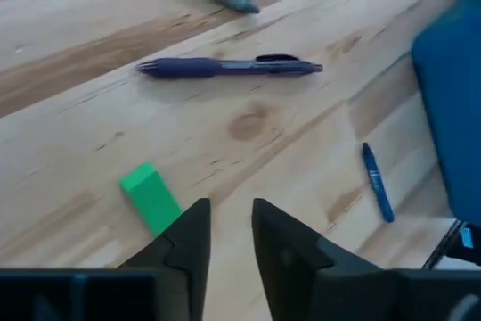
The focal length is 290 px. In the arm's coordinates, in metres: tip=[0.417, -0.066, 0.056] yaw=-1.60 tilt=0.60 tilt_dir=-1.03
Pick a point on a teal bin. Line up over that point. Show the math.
Teal bin: pixel (457, 106)
Spot straight below the gripper: (170, 193)
Offset right in the image ≈ 0.295 m
Offset up in the image ≈ 0.070 m
Image right, in the arm's axes = (cos(yaw), sin(yaw)) = (cos(-1.60), sin(-1.60)) = (-0.029, -1.000)
Image up, in the arm's axes = (-sin(yaw), cos(yaw)) = (1.000, -0.029)
Move = offset right × image right + offset up × image up = 0.295 × (-0.029, -1.000) + 0.070 × (1.000, -0.029) = (0.061, -0.297) m
New position = tip + move = (0.417, -0.066) + (0.061, -0.297) = (0.478, -0.363) m
Distance to move = √(0.061² + (-0.297)²) = 0.303 m
Lined up to begin with (within 0.02 m)? 0.303 ≥ 0.02, so no
